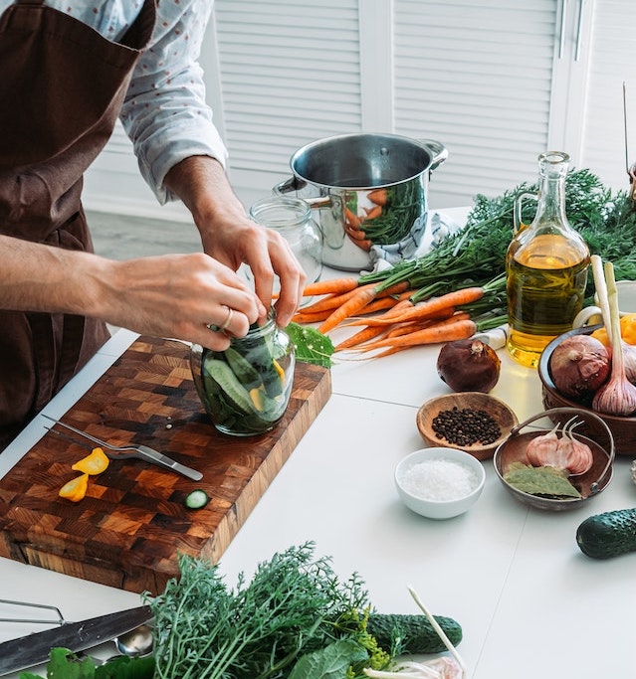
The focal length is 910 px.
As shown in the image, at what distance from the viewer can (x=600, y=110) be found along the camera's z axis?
9.96 ft

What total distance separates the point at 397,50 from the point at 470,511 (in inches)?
92.3

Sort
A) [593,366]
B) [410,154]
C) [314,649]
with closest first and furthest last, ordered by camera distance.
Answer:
[314,649] → [593,366] → [410,154]

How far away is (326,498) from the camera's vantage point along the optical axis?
124 centimetres

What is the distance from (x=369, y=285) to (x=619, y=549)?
2.41 feet

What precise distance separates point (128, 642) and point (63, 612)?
0.13 metres

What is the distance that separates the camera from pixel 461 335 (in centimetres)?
155

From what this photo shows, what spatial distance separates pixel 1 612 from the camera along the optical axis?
3.57ft

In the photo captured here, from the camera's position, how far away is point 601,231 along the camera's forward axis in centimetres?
169

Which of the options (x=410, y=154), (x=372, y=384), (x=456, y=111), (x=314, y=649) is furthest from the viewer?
(x=456, y=111)

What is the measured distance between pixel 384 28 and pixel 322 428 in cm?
216

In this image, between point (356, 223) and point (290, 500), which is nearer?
point (290, 500)

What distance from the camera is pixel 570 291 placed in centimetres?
142

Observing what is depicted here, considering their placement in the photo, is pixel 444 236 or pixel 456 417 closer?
pixel 456 417

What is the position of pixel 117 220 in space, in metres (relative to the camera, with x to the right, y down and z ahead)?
(-0.92, -0.55, 4.17)

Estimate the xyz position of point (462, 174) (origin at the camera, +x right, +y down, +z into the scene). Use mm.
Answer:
(535, -613, 3367)

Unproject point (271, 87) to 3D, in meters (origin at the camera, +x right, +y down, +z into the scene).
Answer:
(-0.18, -0.96, 3.47)

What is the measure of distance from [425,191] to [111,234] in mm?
2600

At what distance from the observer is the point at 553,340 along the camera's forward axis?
133 cm

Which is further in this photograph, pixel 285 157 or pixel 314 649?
pixel 285 157

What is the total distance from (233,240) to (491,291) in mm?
530

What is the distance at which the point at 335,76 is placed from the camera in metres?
3.32

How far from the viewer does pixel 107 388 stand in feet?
4.70
